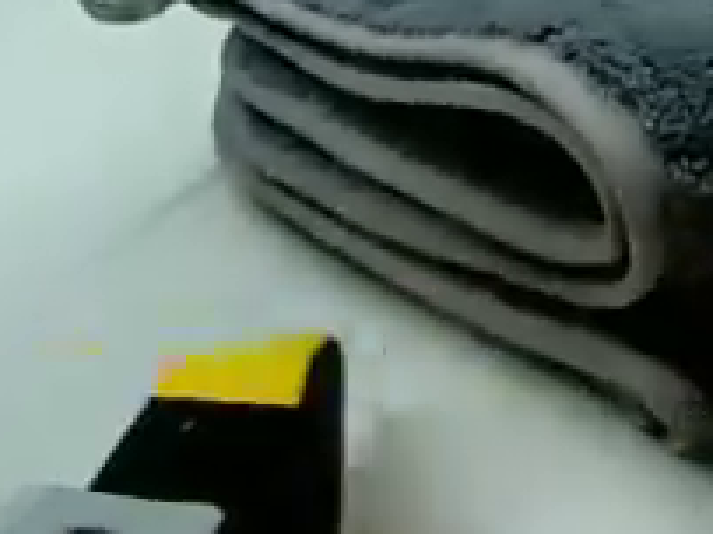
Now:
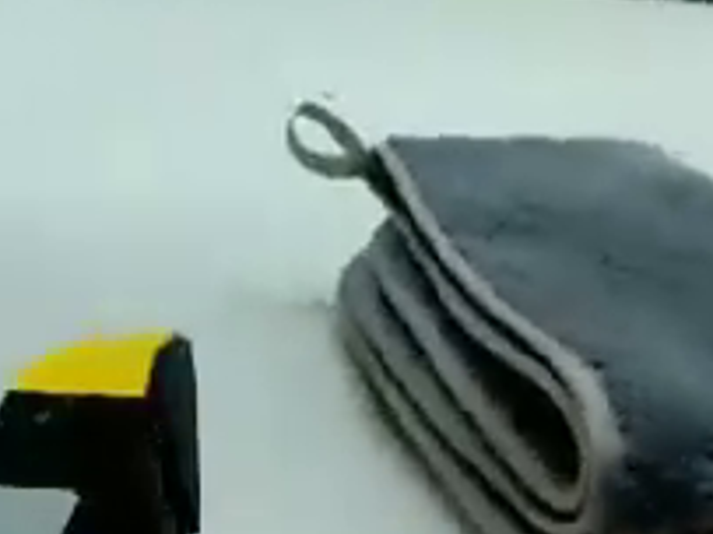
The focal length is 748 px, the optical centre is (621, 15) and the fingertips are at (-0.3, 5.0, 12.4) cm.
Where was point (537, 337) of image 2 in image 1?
[449, 47]
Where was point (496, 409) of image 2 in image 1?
[448, 176]
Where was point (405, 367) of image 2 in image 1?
[323, 186]
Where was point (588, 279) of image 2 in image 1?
out of view
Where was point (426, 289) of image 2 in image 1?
[298, 78]
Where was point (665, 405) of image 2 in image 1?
[661, 46]
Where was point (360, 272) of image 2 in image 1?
[227, 109]
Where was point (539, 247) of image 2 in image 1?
out of view
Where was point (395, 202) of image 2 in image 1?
[226, 4]
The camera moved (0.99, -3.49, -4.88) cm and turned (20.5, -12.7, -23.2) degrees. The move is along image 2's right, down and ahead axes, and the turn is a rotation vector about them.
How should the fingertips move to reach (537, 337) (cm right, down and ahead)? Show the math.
Match in image 1: (449, 47)
Lens distortion: too large to triangulate
Estimated depth: about 16.4 cm
Right of the camera: about -2.0 cm
Down from the camera: about 7.6 cm
Offset = (right, down, depth) - fingertips = (-2.0, 7.6, 16.4) - (-0.3, 5.0, 12.4) = (-1.7, 2.6, 4.0) cm
If I closed now, would that point be between the fingertips? no
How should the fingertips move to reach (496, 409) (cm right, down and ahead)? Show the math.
Match in image 1: (448, 176)
Lens distortion: too large to triangulate
Estimated depth: about 16.8 cm
Right of the camera: about -3.1 cm
Down from the camera: about 9.9 cm
Offset = (right, down, depth) - fingertips = (-3.1, 9.9, 16.8) - (-0.3, 5.0, 12.4) = (-2.8, 4.9, 4.4) cm
If I closed now, would that point be between the fingertips? no
